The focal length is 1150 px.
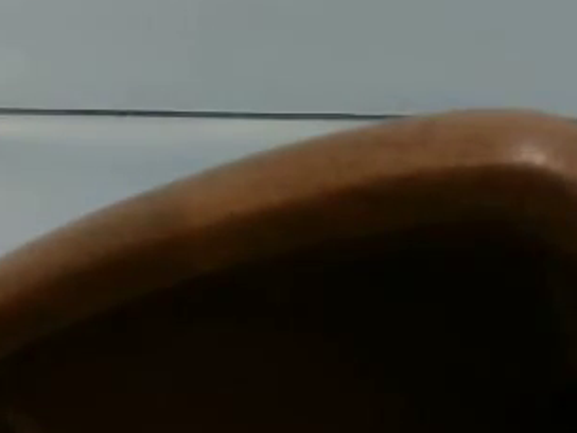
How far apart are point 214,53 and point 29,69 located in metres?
0.102

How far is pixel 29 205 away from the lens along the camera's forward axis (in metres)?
0.608

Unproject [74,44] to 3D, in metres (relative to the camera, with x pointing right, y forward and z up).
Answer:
(-0.108, 0.573, 0.087)

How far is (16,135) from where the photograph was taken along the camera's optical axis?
59.8 centimetres

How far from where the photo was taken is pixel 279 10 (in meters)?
0.539

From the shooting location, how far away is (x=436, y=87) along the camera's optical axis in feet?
1.741

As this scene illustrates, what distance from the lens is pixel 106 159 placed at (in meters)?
0.588

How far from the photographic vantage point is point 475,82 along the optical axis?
0.525 m

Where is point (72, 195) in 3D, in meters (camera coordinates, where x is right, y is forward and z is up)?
(-0.113, 0.600, 0.011)

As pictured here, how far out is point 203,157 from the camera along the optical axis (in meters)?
0.573

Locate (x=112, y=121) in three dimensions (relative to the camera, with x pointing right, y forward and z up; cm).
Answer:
(-9.0, 58.1, 4.8)

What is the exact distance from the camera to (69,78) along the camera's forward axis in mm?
580

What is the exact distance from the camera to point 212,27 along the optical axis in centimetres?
55.0

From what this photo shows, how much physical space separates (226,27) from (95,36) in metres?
0.070

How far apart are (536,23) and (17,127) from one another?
0.879 feet
